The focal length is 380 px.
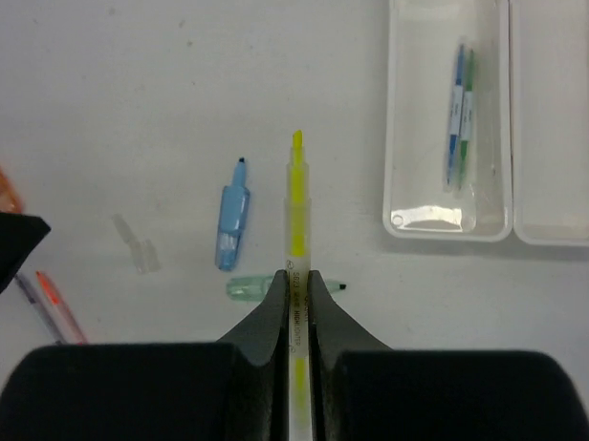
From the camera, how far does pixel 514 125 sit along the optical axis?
0.957 ft

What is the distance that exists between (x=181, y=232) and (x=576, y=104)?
1.306ft

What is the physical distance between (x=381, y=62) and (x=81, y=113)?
1.090 ft

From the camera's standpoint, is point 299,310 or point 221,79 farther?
point 221,79

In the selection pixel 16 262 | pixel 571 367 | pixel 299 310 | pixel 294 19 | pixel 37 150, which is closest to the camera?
pixel 299 310

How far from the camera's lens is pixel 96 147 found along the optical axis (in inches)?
16.43

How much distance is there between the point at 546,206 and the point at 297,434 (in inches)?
12.17

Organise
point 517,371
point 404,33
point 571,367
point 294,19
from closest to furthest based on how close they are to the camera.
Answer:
1. point 517,371
2. point 571,367
3. point 404,33
4. point 294,19

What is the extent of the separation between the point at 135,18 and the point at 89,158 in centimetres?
16.9

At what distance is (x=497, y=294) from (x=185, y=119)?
35.4 centimetres

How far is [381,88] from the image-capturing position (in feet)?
1.235

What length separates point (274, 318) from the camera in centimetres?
9.8

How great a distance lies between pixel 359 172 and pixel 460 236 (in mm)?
118

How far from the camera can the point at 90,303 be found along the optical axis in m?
0.393

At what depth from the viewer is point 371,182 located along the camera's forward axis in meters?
0.364

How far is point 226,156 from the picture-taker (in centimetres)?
39.2

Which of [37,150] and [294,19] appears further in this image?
[37,150]

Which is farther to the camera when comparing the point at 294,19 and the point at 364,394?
the point at 294,19

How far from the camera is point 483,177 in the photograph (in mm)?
327

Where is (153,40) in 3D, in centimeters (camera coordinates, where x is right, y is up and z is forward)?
(-15.8, 20.2, 42.5)

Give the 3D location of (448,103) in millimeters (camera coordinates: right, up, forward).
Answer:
(149, 113, 358)

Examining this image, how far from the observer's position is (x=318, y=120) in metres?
0.381

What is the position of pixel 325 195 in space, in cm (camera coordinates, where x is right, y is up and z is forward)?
(3.1, 2.5, 37.0)
